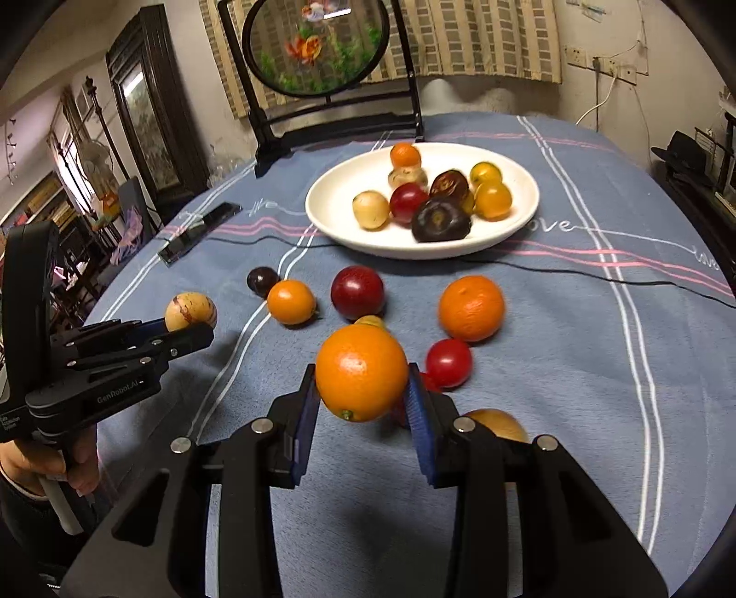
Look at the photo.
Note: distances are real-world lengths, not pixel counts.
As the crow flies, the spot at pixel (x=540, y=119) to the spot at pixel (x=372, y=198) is 53.4 centimetres.
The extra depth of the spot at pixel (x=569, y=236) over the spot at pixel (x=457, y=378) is 6.5 centimetres.
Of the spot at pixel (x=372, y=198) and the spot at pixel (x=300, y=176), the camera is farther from the spot at pixel (x=300, y=176).
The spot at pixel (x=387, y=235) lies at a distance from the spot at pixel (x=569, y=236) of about 18.2 centimetres.
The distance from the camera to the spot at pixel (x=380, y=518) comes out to 11.5 centimetres.
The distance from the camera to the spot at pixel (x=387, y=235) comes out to 26.8 centimetres.
